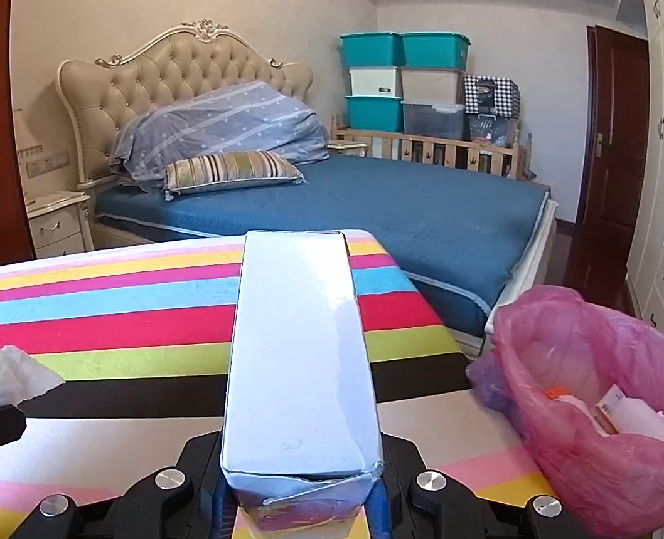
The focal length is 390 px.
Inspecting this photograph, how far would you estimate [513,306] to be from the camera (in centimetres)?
30.8

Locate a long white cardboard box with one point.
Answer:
[297, 351]

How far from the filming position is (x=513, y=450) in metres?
0.205

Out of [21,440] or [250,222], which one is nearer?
[21,440]

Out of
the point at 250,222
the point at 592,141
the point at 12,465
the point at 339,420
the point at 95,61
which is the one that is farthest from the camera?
the point at 592,141

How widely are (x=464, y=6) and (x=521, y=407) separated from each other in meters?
4.371

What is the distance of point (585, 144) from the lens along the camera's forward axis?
3053 mm

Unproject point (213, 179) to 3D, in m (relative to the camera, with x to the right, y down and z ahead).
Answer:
(-0.452, -0.357, 1.426)

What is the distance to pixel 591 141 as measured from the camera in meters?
2.917

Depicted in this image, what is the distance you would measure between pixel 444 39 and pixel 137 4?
2.365 meters

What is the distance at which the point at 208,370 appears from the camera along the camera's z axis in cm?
27.4

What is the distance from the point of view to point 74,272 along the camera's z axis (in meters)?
0.446

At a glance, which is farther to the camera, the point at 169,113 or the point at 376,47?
the point at 376,47

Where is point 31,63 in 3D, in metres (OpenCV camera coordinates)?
(-1.497, -1.141, 1.331)

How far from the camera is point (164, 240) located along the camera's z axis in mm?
1437

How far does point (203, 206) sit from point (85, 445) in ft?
3.943

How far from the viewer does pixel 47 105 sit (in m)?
1.486

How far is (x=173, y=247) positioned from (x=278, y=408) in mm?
483

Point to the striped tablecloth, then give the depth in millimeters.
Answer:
(147, 332), 319 millimeters

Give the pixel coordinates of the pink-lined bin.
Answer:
(611,464)
